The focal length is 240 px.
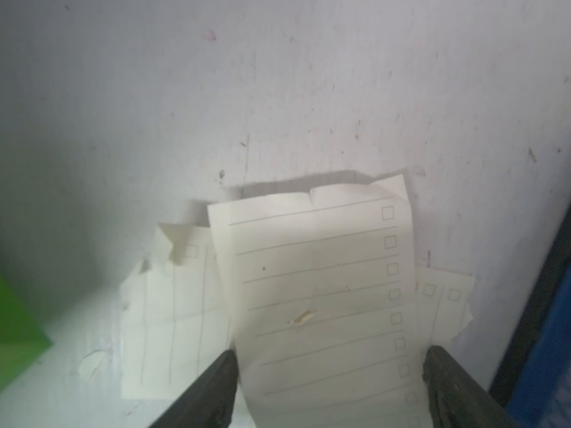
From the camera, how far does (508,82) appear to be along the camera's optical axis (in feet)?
0.269

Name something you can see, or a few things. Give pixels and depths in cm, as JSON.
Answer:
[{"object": "top slip", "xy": [322, 289], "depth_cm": 9.0}, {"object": "table", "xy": [291, 92], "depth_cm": 9.2}]

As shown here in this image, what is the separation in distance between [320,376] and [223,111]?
102 millimetres

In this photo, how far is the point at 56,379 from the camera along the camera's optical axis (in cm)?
10.7

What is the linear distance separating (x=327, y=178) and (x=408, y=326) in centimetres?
6.3

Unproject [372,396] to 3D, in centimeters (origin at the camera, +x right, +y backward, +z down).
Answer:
(3.4, -8.9, 6.7)

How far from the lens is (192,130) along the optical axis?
0.097 metres

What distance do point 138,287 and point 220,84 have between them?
79mm

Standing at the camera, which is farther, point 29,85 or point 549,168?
point 29,85

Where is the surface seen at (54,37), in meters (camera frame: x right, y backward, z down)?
(-0.084, -0.102, -0.060)

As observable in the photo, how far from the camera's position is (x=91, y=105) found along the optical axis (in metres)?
0.101

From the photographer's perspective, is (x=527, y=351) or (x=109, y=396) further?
(x=109, y=396)

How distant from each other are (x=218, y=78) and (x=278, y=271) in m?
0.072

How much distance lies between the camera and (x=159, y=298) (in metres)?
0.098

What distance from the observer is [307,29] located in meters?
0.091

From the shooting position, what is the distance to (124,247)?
0.332ft

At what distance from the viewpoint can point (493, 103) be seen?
83mm
